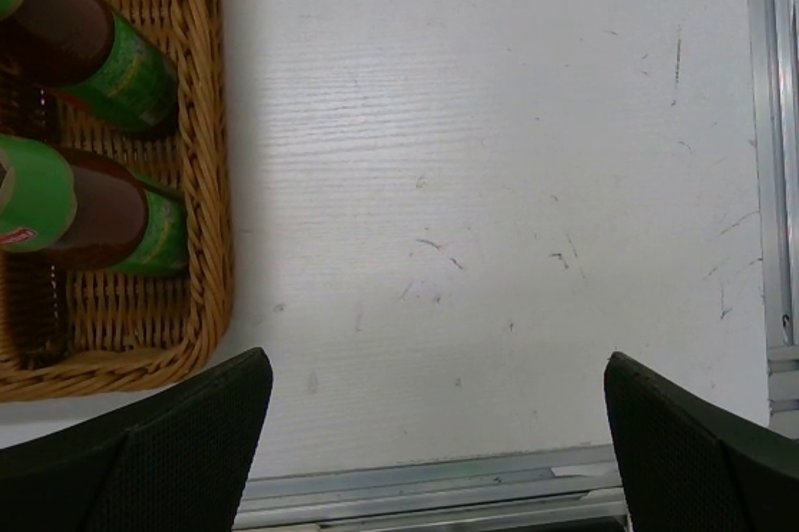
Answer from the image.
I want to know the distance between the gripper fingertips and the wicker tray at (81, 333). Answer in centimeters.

About 28.4 centimeters straight-line.

